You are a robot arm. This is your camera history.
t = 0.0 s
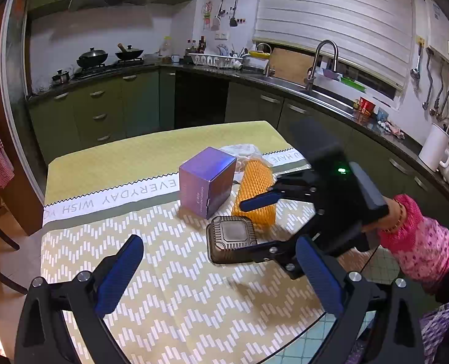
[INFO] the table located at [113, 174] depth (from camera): 329 millimeters.
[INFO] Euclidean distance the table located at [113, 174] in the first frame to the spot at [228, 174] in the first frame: 230 millimeters.
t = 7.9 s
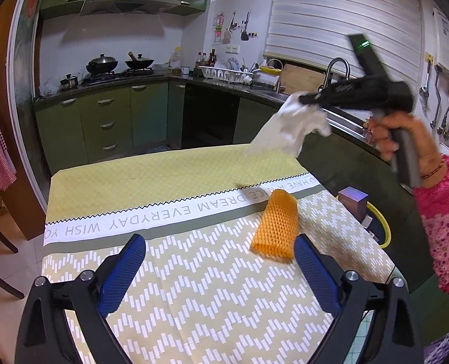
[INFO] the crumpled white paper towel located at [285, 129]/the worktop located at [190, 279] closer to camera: The worktop.
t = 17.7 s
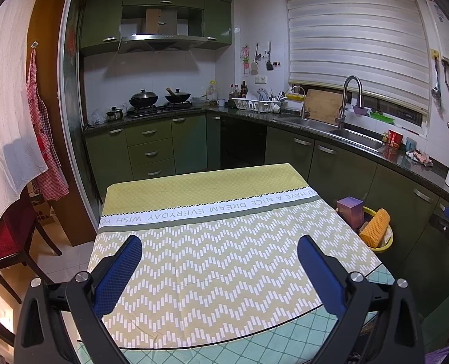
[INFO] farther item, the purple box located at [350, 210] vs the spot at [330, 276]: The purple box located at [350, 210].
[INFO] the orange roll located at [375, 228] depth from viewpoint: 388 millimeters.
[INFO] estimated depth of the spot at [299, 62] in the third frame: 1460 millimeters.
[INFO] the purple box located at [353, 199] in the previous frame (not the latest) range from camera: 408 millimeters.
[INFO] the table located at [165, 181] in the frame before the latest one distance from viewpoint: 363 millimeters.
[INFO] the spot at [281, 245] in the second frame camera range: 251 millimeters.
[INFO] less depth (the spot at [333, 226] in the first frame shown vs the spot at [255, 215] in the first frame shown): The spot at [333, 226] in the first frame shown.
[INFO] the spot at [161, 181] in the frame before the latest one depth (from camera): 361 millimeters.
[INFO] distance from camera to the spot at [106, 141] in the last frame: 1451 millimeters.
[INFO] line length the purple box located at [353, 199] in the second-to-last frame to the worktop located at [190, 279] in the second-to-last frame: 432 millimeters.
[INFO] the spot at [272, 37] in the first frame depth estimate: 1278 millimeters.
